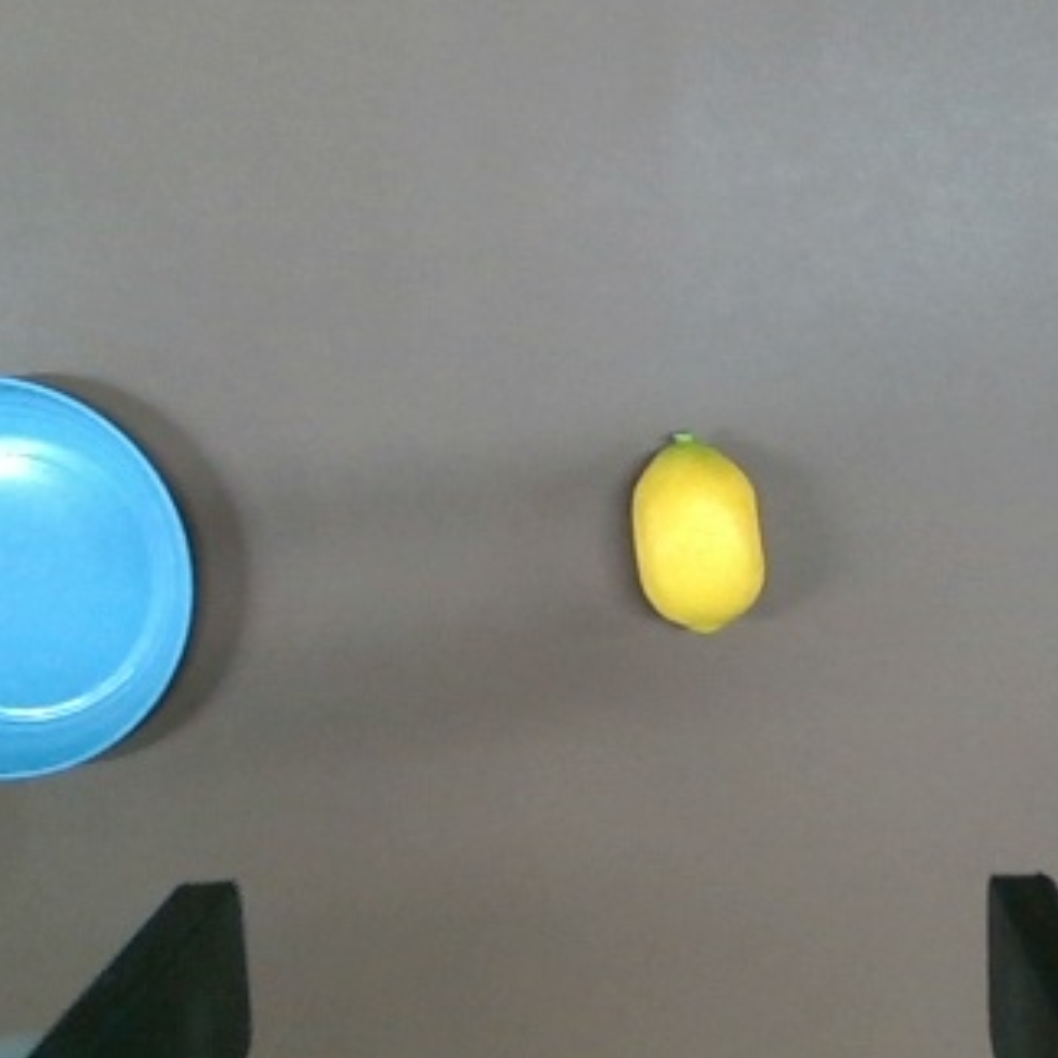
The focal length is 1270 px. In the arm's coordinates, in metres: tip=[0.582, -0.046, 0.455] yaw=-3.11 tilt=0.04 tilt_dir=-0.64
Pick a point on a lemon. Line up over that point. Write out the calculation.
Lemon: at (690, 504)
Going straight down, the gripper lands at: (702, 488)
Error right in the picture ≈ -0.005 m
Error up in the picture ≈ -0.008 m
Picture right, in the arm's axes = (cos(yaw), sin(yaw)) = (cos(-3.11), sin(-3.11)) = (-1.000, -0.032)
Picture up, in the arm's axes = (-sin(yaw), cos(yaw)) = (0.032, -1.000)
Move = error right × picture right + error up × picture up = -0.005 × (-1.000, -0.032) + (-0.008) × (0.032, -1.000) = (0.005, 0.008) m
Goal = tip + move = (0.582, -0.046) + (0.005, 0.008) = (0.587, -0.038) m
Length of the move = √(0.005² + 0.008²) = 0.009 m
Already lined up (within 0.02 m)? 0.009 < 0.02, so yes
